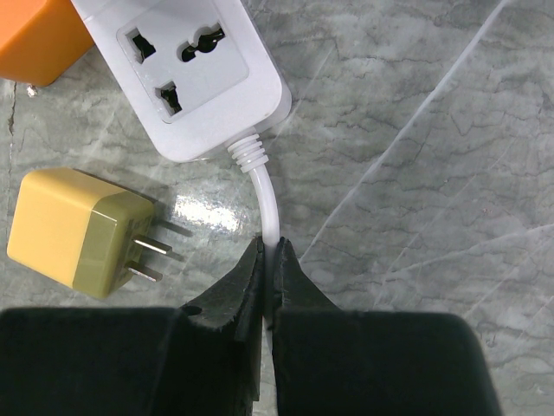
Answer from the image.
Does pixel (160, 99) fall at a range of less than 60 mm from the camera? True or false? false
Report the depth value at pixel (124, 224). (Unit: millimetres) about 129 mm
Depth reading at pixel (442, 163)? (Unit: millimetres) about 138 mm
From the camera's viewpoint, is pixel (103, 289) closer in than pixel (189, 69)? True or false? false
